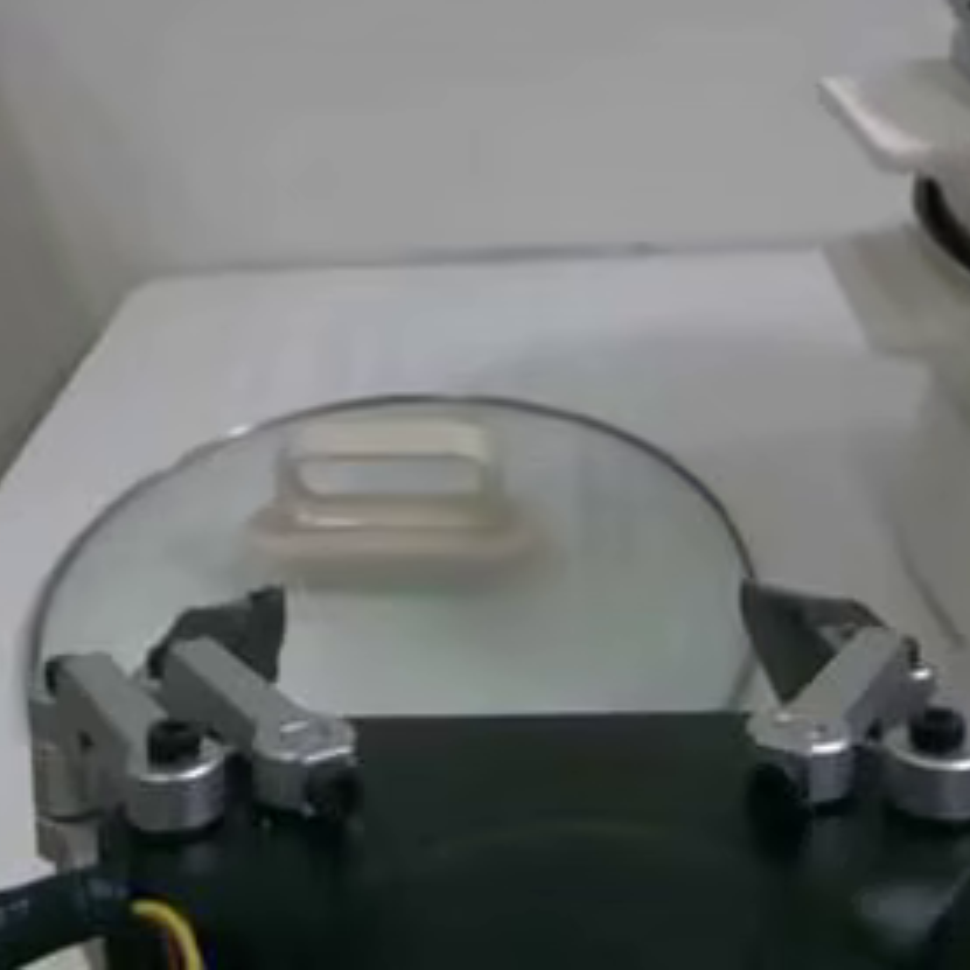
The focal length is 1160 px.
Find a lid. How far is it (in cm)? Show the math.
Location: (506, 565)
Edge pixels: (68, 555), (744, 555)
Size in pixels = 744 - 68 = 676 px
Physical size ≈ 28.2 cm
Distance from the camera = focal length · physical size / size in pixels = 1160 · 28.2 / 676 = 48.4 cm
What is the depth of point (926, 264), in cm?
36.9
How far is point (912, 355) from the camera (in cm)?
35.0
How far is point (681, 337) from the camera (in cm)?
64.5
